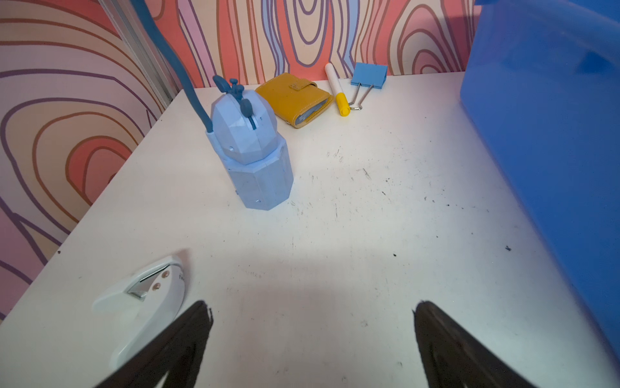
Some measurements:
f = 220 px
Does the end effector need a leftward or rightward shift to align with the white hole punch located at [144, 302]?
left
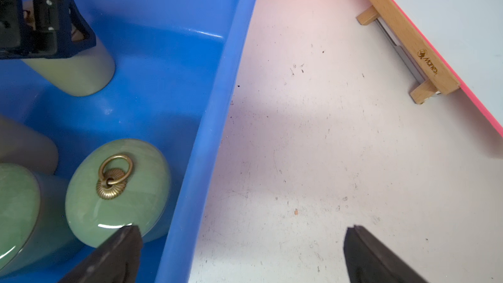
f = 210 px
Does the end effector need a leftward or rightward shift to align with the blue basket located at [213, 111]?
left
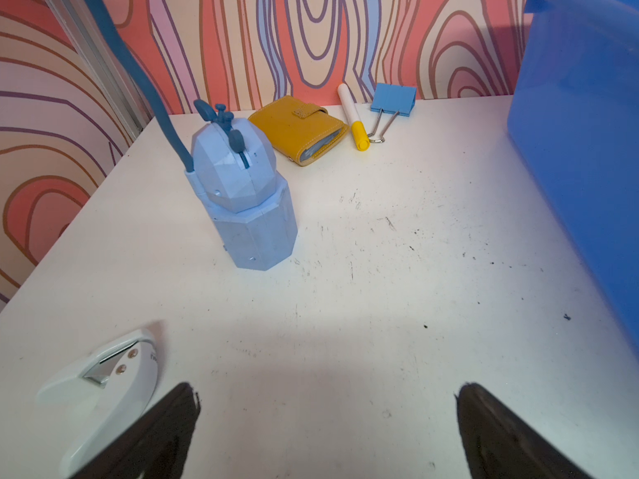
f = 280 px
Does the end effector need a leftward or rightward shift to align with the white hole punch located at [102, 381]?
left
